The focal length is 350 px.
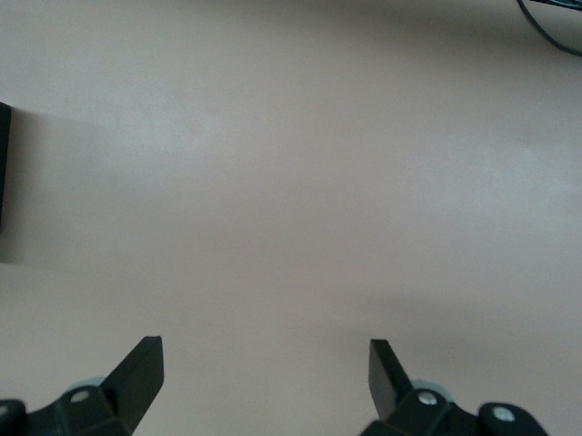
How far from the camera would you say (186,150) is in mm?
577

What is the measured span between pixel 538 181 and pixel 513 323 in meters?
0.248

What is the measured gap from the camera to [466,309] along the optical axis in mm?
602

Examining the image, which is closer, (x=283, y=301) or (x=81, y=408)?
(x=81, y=408)

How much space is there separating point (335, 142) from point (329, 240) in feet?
0.534

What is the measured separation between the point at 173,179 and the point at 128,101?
146 millimetres

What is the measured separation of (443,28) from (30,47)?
668mm

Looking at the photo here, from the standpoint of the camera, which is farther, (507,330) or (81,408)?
(507,330)

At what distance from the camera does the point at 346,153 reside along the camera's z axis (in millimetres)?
580

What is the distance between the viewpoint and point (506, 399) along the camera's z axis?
0.614 m

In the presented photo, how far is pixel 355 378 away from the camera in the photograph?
60.9cm

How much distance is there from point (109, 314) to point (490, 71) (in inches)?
29.80

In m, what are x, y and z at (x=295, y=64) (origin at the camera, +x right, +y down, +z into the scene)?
(0.003, -0.252, 0.569)

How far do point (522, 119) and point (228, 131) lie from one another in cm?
48.6

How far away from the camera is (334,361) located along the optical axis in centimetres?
60.7

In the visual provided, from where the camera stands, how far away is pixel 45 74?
1.857 ft

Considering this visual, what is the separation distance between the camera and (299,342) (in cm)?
60.4

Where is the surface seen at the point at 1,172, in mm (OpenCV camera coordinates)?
(-474, -77, 566)

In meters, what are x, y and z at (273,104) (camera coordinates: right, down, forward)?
(-0.033, -0.188, 0.573)

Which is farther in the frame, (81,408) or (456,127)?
(456,127)

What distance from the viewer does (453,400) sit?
61.2cm
